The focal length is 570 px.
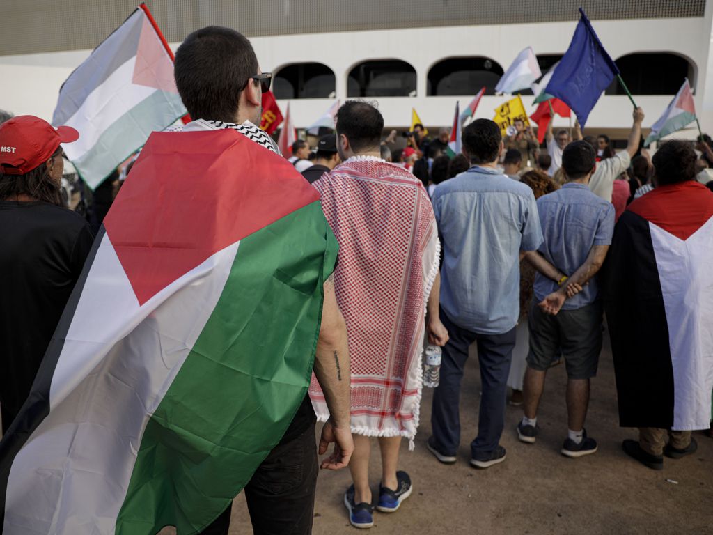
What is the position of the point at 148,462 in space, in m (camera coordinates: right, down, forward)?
(-0.57, 0.54, 1.57)

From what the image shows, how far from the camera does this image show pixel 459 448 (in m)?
3.95

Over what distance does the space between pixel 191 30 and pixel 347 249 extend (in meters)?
32.0

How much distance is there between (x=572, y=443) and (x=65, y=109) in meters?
4.30

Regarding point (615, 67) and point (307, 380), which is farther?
point (615, 67)

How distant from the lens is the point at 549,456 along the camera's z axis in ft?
12.6

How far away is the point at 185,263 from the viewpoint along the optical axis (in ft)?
4.84

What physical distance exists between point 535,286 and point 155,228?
3086mm

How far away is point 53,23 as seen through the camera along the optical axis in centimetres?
3425

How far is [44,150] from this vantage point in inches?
89.4

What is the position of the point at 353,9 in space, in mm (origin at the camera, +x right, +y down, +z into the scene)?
(-161, -13227, 29141)

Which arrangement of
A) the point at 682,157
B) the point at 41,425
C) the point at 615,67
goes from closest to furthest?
the point at 41,425, the point at 682,157, the point at 615,67

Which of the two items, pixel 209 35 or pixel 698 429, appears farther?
pixel 698 429

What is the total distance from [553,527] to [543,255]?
1.71 metres

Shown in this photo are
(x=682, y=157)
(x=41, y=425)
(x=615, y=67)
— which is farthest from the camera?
(x=615, y=67)

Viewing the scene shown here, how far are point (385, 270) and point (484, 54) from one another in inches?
1078

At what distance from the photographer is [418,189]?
285 cm

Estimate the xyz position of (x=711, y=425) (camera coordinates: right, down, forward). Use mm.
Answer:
(2617, 1166, 4184)

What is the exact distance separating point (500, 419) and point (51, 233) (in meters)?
2.82

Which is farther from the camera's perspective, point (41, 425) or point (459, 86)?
point (459, 86)

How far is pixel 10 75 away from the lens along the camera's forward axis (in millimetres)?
21797

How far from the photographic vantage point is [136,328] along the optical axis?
1472 mm

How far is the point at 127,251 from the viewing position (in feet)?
5.03
